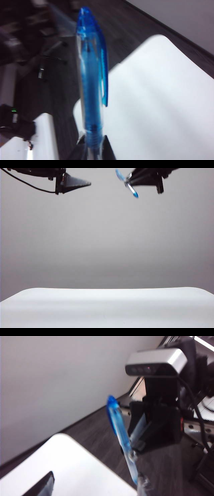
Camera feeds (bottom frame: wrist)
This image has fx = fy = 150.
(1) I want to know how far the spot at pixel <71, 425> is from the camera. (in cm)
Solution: The spot at pixel <71, 425> sits about 175.5 centimeters away.
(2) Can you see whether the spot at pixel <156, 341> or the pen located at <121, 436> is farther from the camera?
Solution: It would be the spot at pixel <156, 341>.
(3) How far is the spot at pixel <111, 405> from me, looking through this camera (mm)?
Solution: It's roughly 158 millimeters from the lens.
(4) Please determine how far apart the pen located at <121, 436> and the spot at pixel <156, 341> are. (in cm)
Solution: I'd say 258.6 centimeters.
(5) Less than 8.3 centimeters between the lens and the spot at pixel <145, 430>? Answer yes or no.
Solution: no
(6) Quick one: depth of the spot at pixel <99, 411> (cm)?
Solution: It's roughly 232.5 centimeters from the lens.
